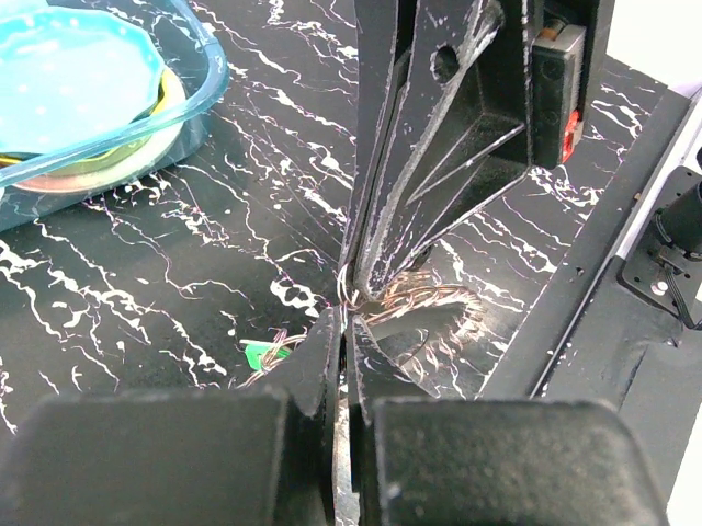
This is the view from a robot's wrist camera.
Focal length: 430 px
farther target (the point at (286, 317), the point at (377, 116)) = The point at (286, 317).
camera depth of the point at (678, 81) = 60 cm.
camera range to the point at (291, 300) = 38 cm.
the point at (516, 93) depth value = 13 cm.
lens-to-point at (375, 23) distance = 12 cm.
